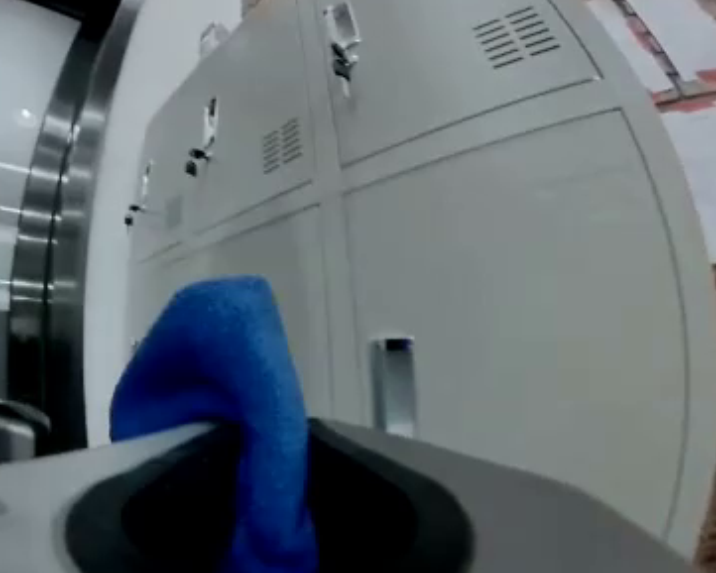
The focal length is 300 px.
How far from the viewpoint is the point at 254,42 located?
0.427 metres

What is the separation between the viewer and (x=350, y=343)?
11.63 inches

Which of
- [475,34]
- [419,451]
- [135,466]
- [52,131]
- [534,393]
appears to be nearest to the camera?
[135,466]

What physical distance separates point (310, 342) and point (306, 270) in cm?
7.9

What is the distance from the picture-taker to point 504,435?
0.740 feet

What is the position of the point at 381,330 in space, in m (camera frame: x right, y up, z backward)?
(0.022, -0.040, -0.282)

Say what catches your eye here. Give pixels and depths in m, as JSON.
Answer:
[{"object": "cloth", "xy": [242, 478], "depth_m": 0.087}]

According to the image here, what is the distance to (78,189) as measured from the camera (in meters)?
0.510

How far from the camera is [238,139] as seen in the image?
1.360 feet

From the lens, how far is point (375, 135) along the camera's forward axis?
0.984ft

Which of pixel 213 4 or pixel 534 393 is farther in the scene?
pixel 213 4

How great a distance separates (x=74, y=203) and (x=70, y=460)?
31.79 inches

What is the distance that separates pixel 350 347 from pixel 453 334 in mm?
98

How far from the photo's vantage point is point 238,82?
43.6 centimetres

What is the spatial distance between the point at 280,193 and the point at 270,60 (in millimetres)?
255

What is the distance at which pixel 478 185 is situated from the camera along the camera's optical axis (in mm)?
249

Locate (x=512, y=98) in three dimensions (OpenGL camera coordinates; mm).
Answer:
(144, 159, -235)

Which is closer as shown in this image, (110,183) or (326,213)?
(326,213)
